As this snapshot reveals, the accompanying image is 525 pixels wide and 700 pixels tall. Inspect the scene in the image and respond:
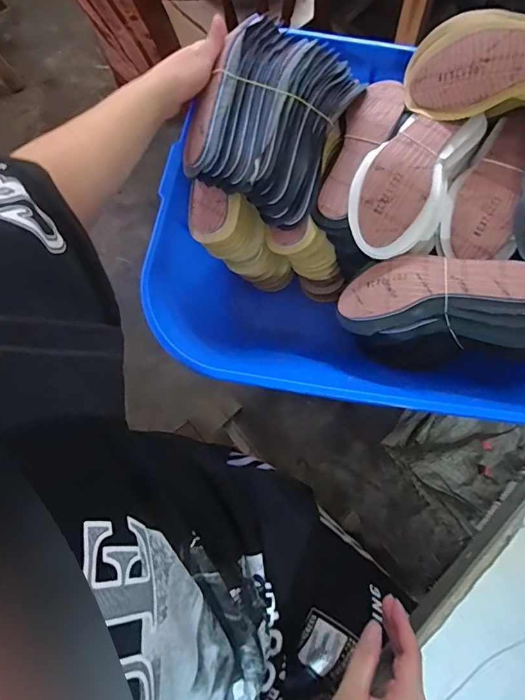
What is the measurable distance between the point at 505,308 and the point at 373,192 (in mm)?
203

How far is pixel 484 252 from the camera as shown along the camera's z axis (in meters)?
0.505

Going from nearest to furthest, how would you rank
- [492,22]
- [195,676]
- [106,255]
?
[195,676]
[492,22]
[106,255]

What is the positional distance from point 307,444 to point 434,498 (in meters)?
0.357

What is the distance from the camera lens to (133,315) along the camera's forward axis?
1.283 m

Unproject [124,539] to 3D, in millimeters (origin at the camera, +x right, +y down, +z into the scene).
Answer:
(-70, 96, 243)

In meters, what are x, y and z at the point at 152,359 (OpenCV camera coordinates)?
(-0.303, 0.018, 1.250)

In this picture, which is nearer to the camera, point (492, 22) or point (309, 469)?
point (492, 22)

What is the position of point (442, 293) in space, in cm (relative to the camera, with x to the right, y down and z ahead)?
(21.0, -6.7, 48.4)

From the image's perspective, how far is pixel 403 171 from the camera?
48.1 centimetres

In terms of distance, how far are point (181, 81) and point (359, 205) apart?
0.254 m

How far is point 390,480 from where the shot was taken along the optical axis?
117.2 cm

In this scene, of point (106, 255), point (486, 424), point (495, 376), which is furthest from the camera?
point (106, 255)

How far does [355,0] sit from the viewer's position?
1.349 meters

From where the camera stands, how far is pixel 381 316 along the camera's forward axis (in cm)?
50.6

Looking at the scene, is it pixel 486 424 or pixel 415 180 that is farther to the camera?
pixel 486 424

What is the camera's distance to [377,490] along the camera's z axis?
1173 mm

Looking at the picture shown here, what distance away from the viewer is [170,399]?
123.9cm

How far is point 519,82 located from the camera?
0.442 meters

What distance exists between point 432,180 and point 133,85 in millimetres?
353

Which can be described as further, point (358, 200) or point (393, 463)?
point (393, 463)

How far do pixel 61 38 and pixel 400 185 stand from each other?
1568mm

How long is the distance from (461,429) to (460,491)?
154 millimetres
